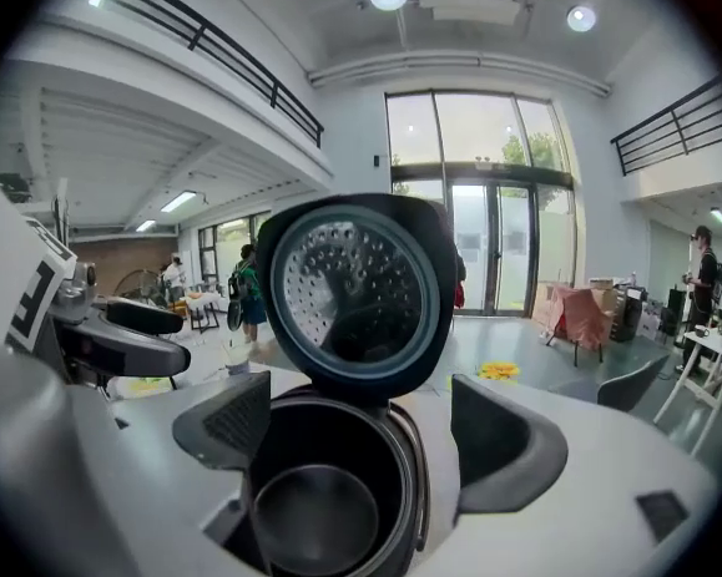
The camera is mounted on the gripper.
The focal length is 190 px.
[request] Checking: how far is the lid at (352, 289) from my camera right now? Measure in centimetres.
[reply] 23.0 centimetres, roughly.
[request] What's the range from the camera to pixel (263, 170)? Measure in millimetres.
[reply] Close to 2520 millimetres.
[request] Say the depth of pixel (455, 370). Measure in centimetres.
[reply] It's 172.2 centimetres away.
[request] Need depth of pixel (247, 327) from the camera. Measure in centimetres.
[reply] Maybe 267.6 centimetres.
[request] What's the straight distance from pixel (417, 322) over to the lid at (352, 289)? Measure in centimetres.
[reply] Roughly 8.6 centimetres in a straight line.
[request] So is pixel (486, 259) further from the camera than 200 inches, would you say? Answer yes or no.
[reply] No
